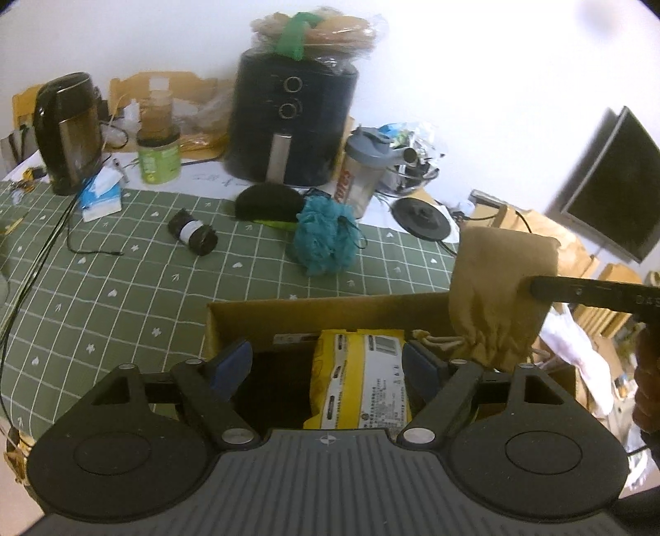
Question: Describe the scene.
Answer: A cluttered table with a green and white grid-patterned cover stands against a white wall, holding a kettle, a tall black appliance, a shaker bottle and a teal mesh pouf. In front is an open cardboard box with a yellow and white package inside, and the black gripper is at the bottom of the view. A dark screen is on the right, with wooden chairs around the table.

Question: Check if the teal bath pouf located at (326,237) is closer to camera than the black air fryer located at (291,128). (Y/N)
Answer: Y

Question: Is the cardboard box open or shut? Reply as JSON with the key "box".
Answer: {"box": "open"}

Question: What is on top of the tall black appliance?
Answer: A clear plastic bag of brownish items with a green tie is on top of it.

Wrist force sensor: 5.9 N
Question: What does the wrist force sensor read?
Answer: The wrist force sensor reads 5.9 N.

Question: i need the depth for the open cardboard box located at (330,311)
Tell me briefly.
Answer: Somewhere near 11.0 inches.

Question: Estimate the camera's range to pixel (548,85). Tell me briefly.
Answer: 26.1 inches from the camera.

